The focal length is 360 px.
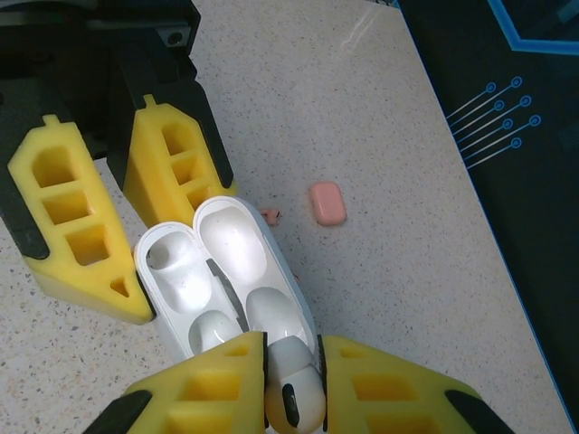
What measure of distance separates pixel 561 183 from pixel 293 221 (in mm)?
436

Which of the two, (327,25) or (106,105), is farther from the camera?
(327,25)

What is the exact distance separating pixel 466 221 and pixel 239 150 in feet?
1.34

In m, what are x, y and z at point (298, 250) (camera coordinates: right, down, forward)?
(0.009, 0.038, 0.442)

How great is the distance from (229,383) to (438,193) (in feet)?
1.95

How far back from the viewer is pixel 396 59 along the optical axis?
0.68 meters

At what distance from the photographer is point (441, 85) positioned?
708 millimetres

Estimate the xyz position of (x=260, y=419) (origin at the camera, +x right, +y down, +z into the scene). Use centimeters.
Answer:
(-0.5, 3.3, 5.8)

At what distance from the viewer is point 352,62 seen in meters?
0.61

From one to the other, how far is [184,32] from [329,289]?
359 mm

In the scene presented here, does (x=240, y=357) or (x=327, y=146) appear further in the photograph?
(x=327, y=146)

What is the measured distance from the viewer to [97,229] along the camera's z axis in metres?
0.10

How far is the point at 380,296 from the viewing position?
474 mm

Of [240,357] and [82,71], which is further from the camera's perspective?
[82,71]

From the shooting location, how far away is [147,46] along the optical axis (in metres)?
0.12

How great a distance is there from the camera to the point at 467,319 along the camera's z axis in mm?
529

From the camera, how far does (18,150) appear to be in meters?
0.09

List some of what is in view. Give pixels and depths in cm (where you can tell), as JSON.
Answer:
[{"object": "salmon earbud", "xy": [270, 215]}, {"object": "closed pink case", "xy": [327, 203], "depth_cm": 46.2}, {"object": "table", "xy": [407, 298], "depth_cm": 49.3}]
